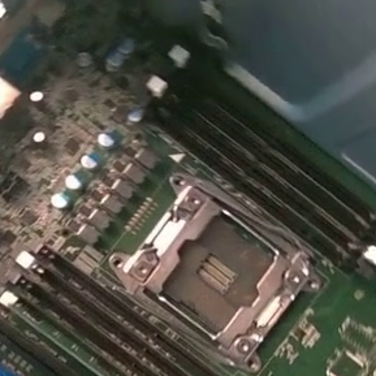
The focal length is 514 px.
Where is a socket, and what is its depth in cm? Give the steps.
Location: (211, 270)
Opposite edges: (158, 224), (281, 316)
Span in pixels = sqrt((281 - 158)^2 + (316 - 224)^2) = 154 px
True span: about 8.4 cm
Distance from the camera = focal length * true span / span in pixels = 514 * 8.4 / 154 = 28.0 cm
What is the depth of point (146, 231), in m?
0.285
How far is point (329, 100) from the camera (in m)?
0.245
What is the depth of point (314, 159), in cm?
28.6
